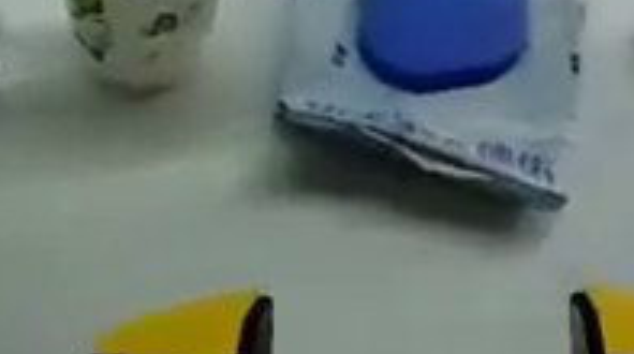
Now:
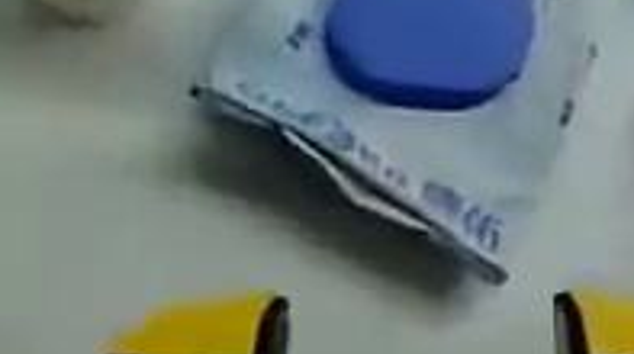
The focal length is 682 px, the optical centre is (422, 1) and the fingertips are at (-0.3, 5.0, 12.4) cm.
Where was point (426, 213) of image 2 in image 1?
[488, 166]
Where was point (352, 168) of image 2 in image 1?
[419, 145]
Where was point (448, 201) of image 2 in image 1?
[502, 153]
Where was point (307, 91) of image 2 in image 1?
[363, 96]
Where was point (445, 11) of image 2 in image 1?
[453, 5]
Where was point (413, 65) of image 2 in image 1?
[440, 55]
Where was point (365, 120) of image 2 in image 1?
[415, 108]
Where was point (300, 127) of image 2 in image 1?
[370, 123]
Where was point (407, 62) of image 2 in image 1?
[434, 54]
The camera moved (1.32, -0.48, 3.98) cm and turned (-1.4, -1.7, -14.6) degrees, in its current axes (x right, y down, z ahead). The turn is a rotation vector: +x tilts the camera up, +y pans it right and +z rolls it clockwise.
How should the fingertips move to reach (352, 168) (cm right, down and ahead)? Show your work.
Same point in image 1: (419, 145)
Lens distortion: small
Without the rotation = (419, 145) rotated by (1.4, 1.7, 14.6) degrees = (405, 125)
Disparity in x = 405 - 352 = 53 px
Pixels from centre = 405 - 422 = -17 px
Depth = (focal length × move right - pixels from centre × move ahead) / disparity = (682 × 1.32 - (-17) × 3.98) / 53 = (900.24 - (-67.66)) / 53 = 967.9 / 53 = 18.3 cm
Right of the camera = (x - centre x) × depth / focal length = (352 - 422) × 18.3 / 682 = -1.9 cm
Down from the camera = (y - centre y) × depth / focal length = (168 - 1) × 18.3 / 682 = 4.5 cm
Offset = (right, down, depth) - fingertips = (-1.9, 4.5, 18.3) - (-0.3, 5.0, 12.4) = (-1.6, -0.5, 5.9) cm
Between the fingers? no
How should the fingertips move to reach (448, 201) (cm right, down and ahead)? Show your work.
Same point in image 1: (502, 153)
Lens distortion: small
Without the rotation = (502, 153) rotated by (1.4, 1.7, 14.6) degrees = (483, 154)
Disparity in y = 154 - 201 = -47 px
Pixels from centre = 154 - 1 = 153 px
Depth = (focal length × move down - pixels from centre × move ahead) / disparity = (682 × (-0.48) - 153 × 3.98) / (-47) = (-327.36 - 608.94) / (-47) = -936.3 / (-47) = 19.9 cm
Right of the camera ≈ 0.8 cm
Down from the camera ≈ 6.0 cm
Offset = (right, down, depth) - fingertips = (0.8, 6.0, 19.9) - (-0.3, 5.0, 12.4) = (1.1, 1.0, 7.5) cm
Between the fingers? no
